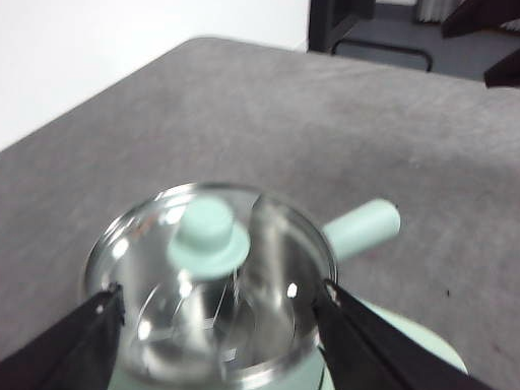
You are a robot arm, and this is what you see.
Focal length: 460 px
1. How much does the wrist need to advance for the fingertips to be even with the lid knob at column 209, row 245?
I'd say 13.1 centimeters.
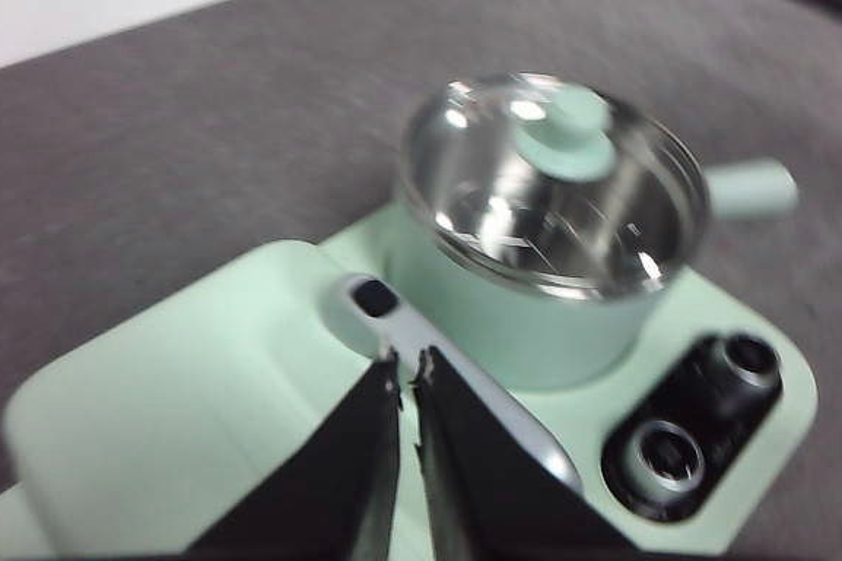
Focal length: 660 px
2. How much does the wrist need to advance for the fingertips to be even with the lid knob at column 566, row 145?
I'd say 19.8 centimeters.
